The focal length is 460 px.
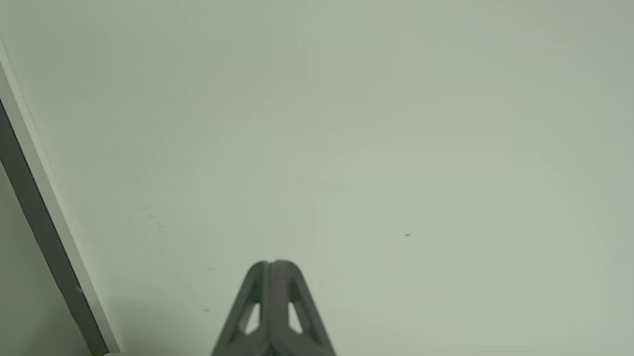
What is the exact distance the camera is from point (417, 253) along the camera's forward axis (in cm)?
57.6

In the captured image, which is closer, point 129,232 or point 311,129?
point 311,129

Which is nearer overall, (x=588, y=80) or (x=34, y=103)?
(x=588, y=80)

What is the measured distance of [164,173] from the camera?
0.599 metres

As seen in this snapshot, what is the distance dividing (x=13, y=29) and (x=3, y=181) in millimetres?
214

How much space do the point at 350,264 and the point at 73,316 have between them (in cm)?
48.5

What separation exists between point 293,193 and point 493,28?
26.8 centimetres

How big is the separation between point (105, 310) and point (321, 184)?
0.442 metres

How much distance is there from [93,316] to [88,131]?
1.063 feet

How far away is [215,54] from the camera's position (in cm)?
52.3

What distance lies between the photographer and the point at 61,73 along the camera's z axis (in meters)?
0.560

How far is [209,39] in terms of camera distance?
0.519 meters

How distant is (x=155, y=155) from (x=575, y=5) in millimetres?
481

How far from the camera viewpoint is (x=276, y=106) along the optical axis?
1.740ft

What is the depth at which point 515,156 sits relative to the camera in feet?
1.689

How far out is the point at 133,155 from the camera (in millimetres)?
601

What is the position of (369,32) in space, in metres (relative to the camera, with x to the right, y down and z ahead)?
(0.052, -0.143, 0.489)

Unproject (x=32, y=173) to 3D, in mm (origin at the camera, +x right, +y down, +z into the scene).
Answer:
(-400, -11, 604)

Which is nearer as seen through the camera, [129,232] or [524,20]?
[524,20]

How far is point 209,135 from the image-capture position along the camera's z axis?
56.1 centimetres

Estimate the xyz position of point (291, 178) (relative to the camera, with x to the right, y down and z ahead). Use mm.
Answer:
(-31, 2, 559)
